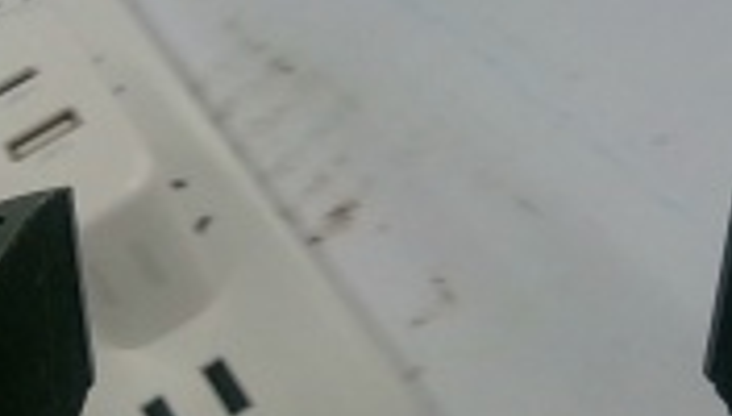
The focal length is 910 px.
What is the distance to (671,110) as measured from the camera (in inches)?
9.38

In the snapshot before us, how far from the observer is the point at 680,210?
0.224 metres

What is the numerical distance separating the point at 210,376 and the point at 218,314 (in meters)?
0.013

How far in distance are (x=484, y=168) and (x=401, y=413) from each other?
0.081 metres

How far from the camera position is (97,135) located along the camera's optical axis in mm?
205

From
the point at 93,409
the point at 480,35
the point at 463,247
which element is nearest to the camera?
the point at 93,409

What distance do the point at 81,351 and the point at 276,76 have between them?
14.4cm

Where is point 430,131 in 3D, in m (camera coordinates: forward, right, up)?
(0.238, 0.016, 0.019)

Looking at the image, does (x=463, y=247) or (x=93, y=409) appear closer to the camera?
(x=93, y=409)

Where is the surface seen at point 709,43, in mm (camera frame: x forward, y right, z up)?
(248, 90, 43)

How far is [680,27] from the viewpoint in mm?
251

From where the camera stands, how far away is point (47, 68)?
8.47 inches

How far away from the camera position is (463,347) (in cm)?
20.9

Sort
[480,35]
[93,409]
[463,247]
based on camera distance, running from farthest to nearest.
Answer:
[480,35] → [463,247] → [93,409]

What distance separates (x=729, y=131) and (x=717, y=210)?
23mm

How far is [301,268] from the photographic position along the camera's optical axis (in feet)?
0.615

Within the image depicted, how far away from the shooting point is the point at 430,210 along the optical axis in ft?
0.744

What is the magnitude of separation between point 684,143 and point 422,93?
68mm

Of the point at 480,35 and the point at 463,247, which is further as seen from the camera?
the point at 480,35

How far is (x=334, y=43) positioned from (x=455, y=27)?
3.3 centimetres

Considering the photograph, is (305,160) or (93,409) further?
(305,160)

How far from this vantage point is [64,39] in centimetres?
21.9

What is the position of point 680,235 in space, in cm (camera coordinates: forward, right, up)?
(22.1, 7.5, -0.7)
